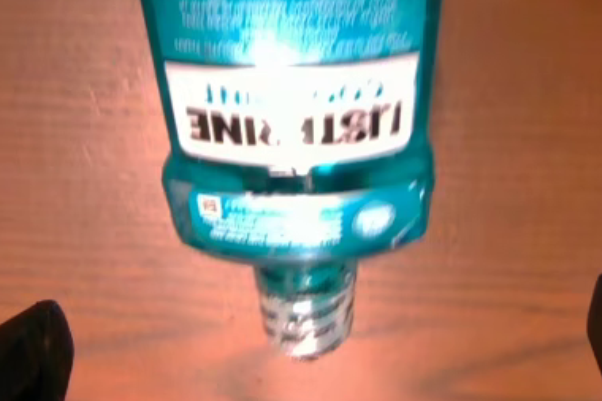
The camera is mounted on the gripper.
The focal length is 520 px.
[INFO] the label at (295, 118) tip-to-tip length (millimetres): 53
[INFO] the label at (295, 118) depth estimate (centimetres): 10.8
